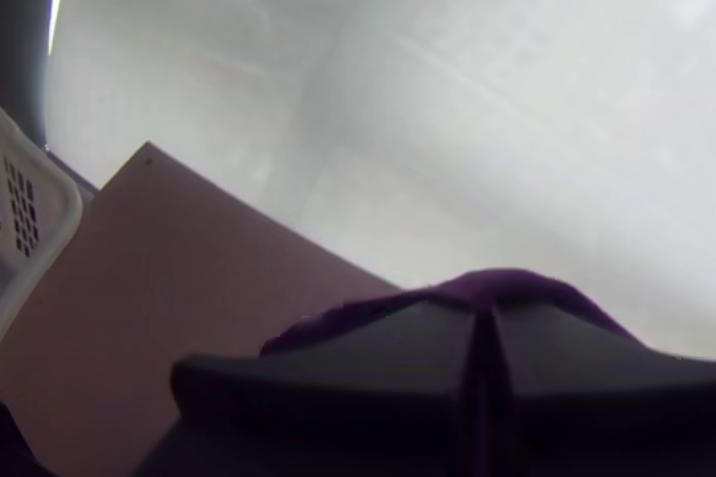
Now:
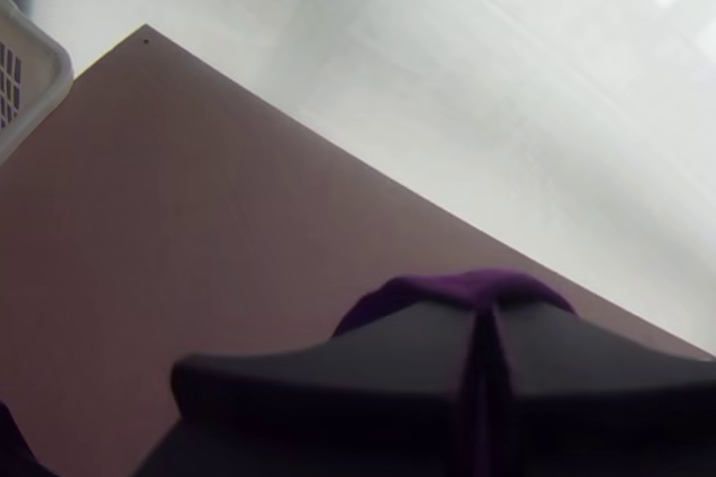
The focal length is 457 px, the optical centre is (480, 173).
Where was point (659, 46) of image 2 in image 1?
[662, 137]
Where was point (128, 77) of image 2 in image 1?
[135, 202]
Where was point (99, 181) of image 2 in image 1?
[119, 315]
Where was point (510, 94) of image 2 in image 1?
[512, 191]
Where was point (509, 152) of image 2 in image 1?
[515, 243]
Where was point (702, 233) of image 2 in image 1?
[713, 302]
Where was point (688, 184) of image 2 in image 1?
[698, 260]
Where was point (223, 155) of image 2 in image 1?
[232, 279]
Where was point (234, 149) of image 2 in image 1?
[242, 272]
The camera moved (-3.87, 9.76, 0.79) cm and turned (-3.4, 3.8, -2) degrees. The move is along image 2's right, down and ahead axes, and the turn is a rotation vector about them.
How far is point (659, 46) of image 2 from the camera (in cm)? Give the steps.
In image 1: (662, 137)
Lens distortion: too large to triangulate
Depth ≈ 56.5 cm
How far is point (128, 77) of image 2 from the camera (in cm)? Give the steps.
In image 1: (135, 202)
Lens distortion: too large to triangulate
Depth ≈ 37.2 cm
